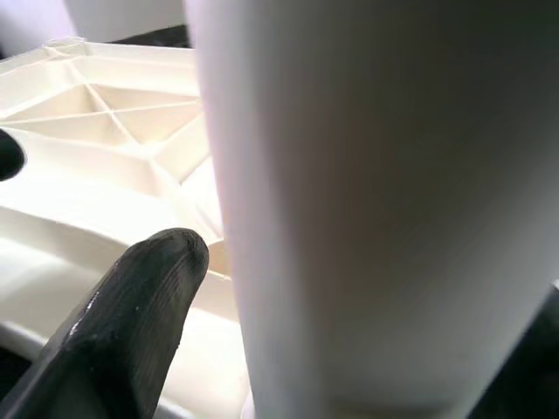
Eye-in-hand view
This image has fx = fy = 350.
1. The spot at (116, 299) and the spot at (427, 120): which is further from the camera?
The spot at (116, 299)
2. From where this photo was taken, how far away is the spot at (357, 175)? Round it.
2 inches
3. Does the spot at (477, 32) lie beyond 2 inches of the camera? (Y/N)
N
